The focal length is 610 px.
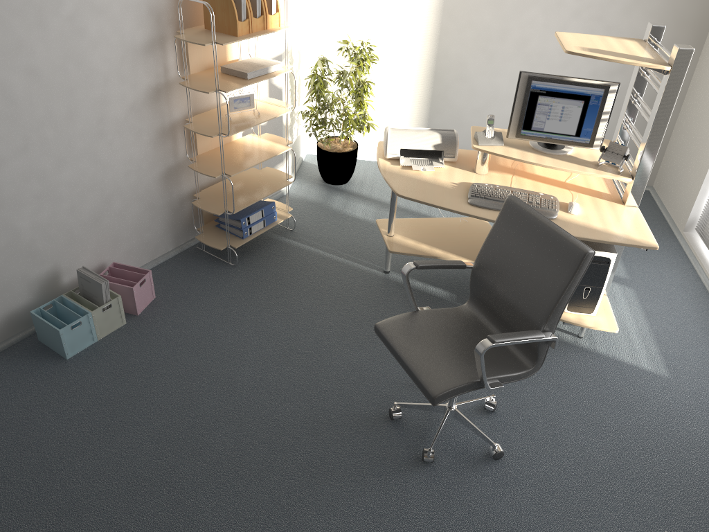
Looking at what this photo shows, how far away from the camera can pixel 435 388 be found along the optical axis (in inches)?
93.3

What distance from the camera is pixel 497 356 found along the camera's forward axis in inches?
102

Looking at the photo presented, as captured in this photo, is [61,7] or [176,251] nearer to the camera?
[61,7]

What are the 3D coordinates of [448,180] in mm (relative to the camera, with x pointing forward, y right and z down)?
(3458, 528, -482)

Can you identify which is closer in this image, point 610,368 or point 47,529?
point 47,529

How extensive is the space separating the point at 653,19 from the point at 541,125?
1886 mm

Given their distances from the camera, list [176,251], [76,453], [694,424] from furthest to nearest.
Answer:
[176,251] > [694,424] > [76,453]

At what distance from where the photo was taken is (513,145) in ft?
11.6

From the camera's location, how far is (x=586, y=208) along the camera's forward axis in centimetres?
326

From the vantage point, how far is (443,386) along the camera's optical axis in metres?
2.37

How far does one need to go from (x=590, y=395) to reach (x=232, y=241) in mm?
2284

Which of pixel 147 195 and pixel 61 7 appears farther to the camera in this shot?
pixel 147 195

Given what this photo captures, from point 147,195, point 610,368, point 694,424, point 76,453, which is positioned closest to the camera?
point 76,453

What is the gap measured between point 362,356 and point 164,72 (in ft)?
6.31

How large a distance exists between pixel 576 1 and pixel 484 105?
3.25 ft

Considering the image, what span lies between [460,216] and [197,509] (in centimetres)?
292

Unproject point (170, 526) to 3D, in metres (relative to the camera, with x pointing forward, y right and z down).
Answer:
(2.42, -0.72, 1.02)

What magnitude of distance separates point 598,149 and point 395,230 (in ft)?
4.14

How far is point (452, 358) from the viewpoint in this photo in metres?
2.51

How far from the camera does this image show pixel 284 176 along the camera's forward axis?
4164 millimetres

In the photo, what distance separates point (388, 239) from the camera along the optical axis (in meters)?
3.76

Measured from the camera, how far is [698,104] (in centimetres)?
452

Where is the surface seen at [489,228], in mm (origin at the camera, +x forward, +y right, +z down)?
(3937, 868, -238)
